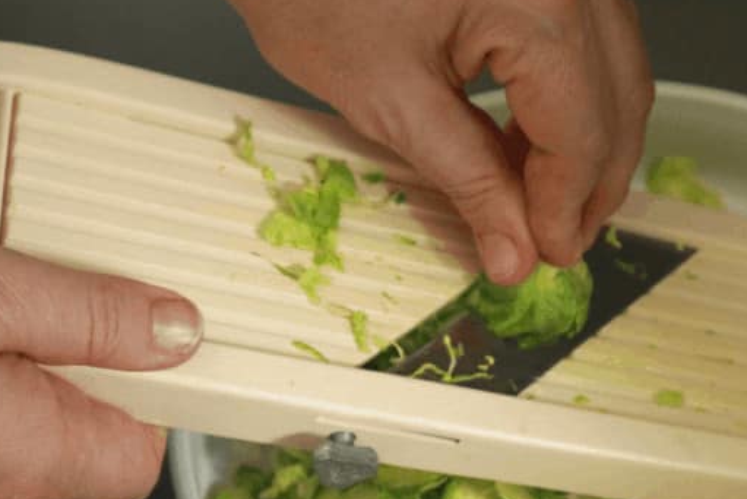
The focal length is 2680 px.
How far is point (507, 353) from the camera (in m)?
0.722
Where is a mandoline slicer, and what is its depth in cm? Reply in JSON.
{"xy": [585, 425], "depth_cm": 70.6}
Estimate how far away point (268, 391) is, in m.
0.677
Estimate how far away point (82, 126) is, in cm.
70.9
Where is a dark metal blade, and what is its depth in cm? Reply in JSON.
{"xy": [524, 365], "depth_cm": 72.1}
